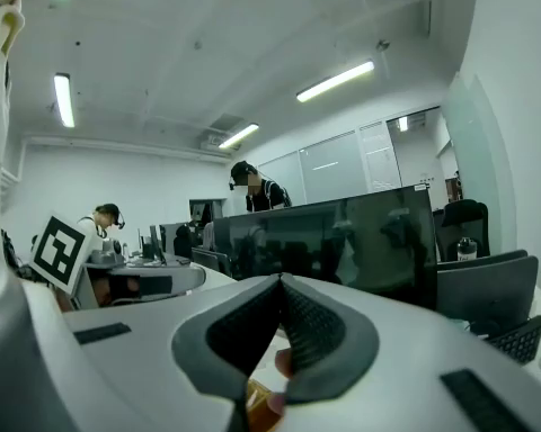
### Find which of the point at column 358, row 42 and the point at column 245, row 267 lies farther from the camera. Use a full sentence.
Of the point at column 358, row 42 and the point at column 245, row 267, the one with the larger depth is the point at column 358, row 42.

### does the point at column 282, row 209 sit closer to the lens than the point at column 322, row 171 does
yes

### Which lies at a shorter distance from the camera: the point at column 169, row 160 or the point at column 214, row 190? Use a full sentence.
Between the point at column 214, row 190 and the point at column 169, row 160, the nearer to the camera turns out to be the point at column 169, row 160.

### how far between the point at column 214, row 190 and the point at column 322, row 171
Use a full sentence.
The point at column 214, row 190 and the point at column 322, row 171 sit about 3.01m from each other.

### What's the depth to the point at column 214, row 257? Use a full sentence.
The camera sees the point at column 214, row 257 at a depth of 0.96m.

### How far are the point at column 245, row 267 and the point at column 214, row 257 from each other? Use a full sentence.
Measured point to point, the point at column 245, row 267 and the point at column 214, row 257 are 0.44m apart.

